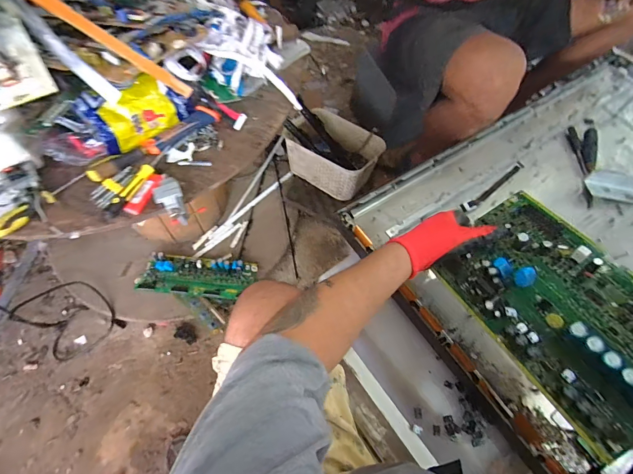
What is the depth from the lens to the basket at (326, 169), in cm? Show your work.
Edge pixels: (284, 127), (369, 177)
Real size across the view ≈ 31.5 cm
Apparent size = √((369 − 284)² + (177 − 127)²) = 99 px
Focal length ≈ 330 px
Distance = focal length × real size / apparent size = 330 × 31.5 / 99 = 105.0 cm
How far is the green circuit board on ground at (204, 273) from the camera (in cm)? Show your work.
Edge pixels: (145, 271), (255, 281)
Real size across the view ≈ 30.2 cm
Apparent size = √((255 − 145)² + (281 − 271)²) = 110 px
Distance = focal length × real size / apparent size = 330 × 30.2 / 110 = 90.6 cm
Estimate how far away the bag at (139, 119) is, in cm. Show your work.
Edge pixels: (100, 138), (167, 95)
Real size across the view ≈ 12.2 cm
Apparent size = √((167 − 100)² + (138 − 95)²) = 80 px
Distance = focal length × real size / apparent size = 330 × 12.2 / 80 = 50.3 cm
